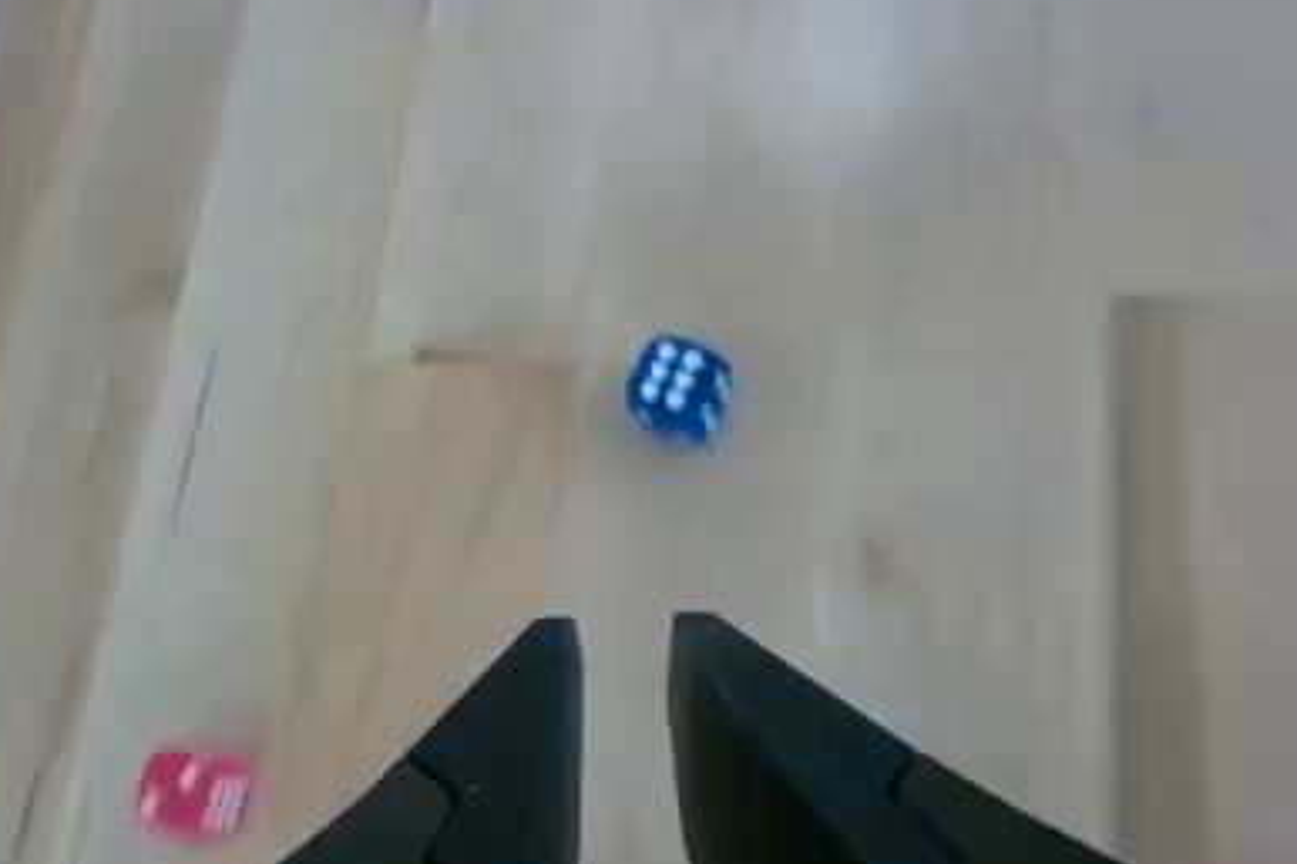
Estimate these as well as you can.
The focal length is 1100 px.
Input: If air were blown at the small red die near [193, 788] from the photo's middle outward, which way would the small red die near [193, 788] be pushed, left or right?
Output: left
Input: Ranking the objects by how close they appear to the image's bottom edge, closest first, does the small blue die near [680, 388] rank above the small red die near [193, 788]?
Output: no
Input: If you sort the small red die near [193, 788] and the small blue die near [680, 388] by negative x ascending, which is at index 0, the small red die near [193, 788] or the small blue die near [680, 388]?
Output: the small blue die
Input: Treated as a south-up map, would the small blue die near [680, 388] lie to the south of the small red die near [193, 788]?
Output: yes
